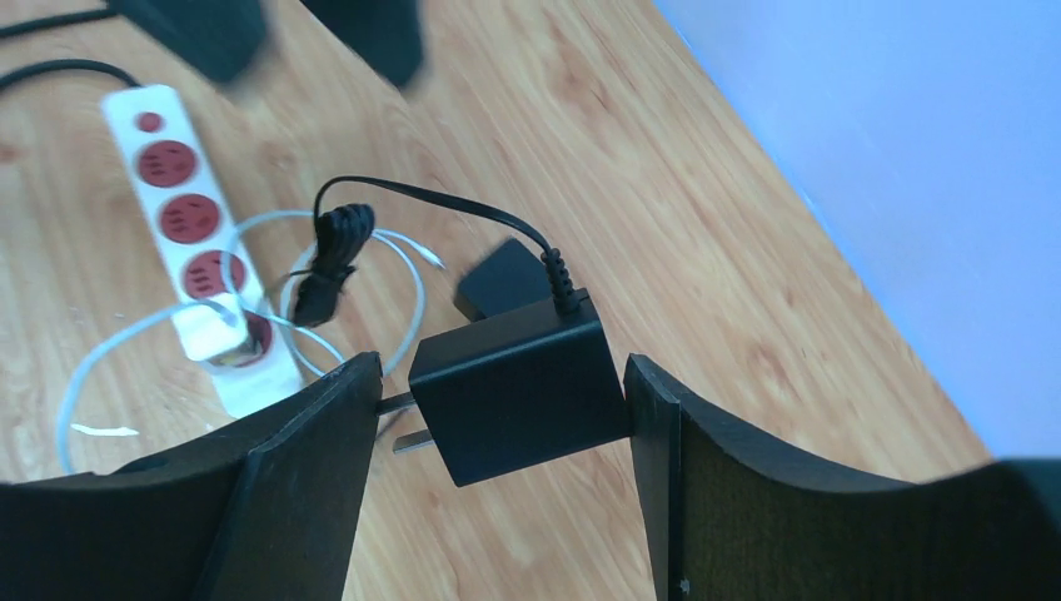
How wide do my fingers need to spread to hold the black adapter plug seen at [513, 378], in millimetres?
about 47 millimetres
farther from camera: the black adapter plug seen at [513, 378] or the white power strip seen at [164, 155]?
the white power strip
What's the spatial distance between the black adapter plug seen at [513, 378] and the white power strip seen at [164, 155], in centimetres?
about 35.1 centimetres
